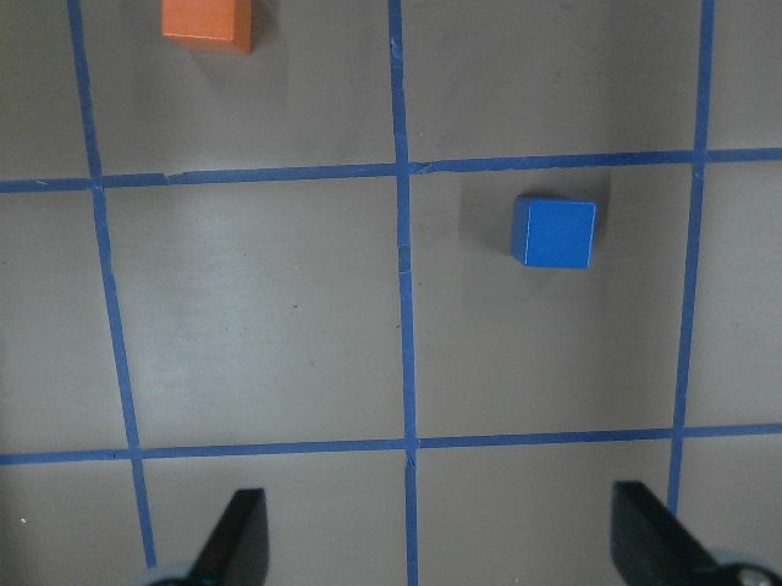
Operator: What's the planar correction from the current tool axis to the blue block at (552, 228)? Give it in cm. Tell me briefly.
Robot: 10.4 centimetres right and 8.1 centimetres up, then it's aligned.
Operator: What distance along the pointing axis separates the jaws from the blue block at (552, 228)? Give it in cm. Tell me briefly.
Robot: About 26.2 centimetres, forward only.
